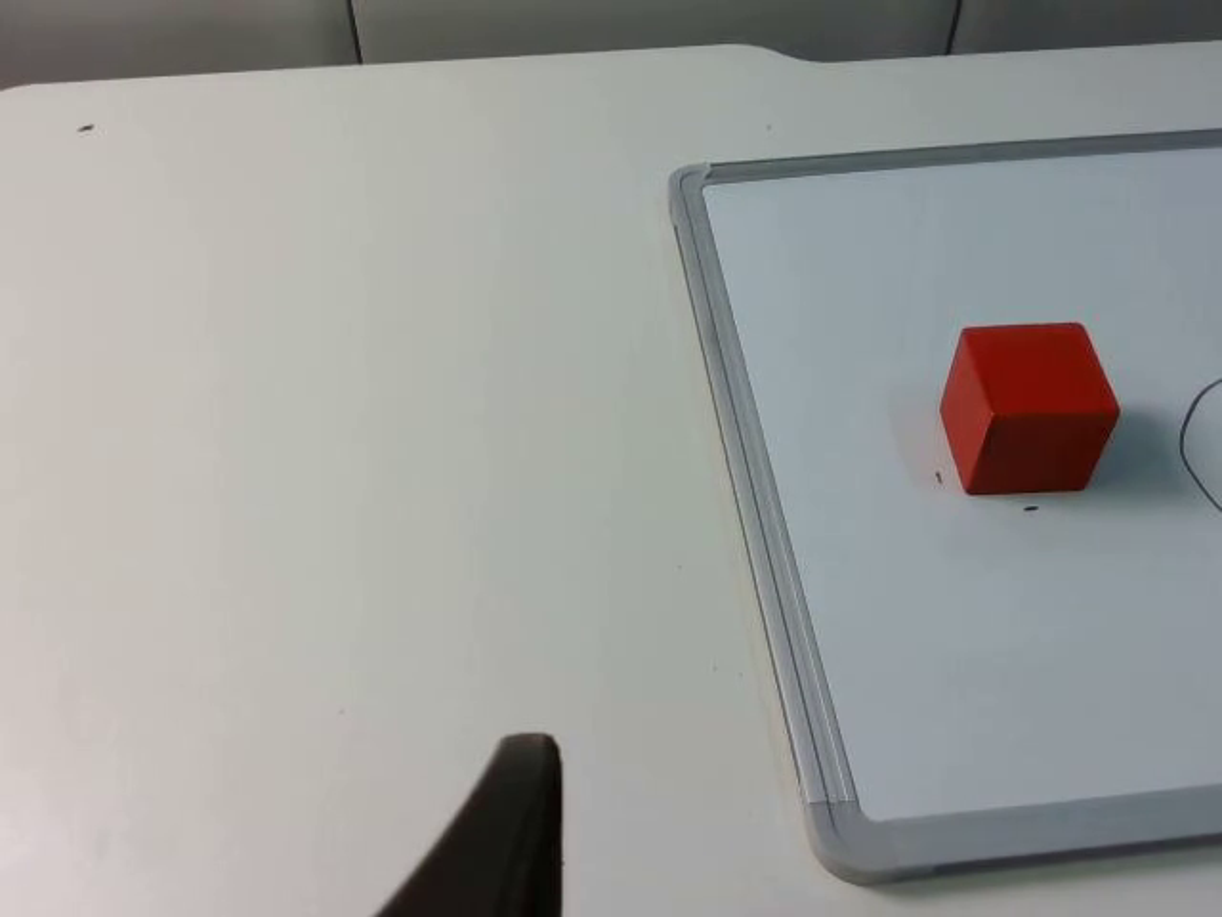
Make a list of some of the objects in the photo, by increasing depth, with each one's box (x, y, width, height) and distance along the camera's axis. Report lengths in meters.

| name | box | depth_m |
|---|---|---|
| whiteboard with gray frame | [672, 132, 550, 749] | 0.430 |
| red cube | [941, 323, 178, 172] | 0.444 |

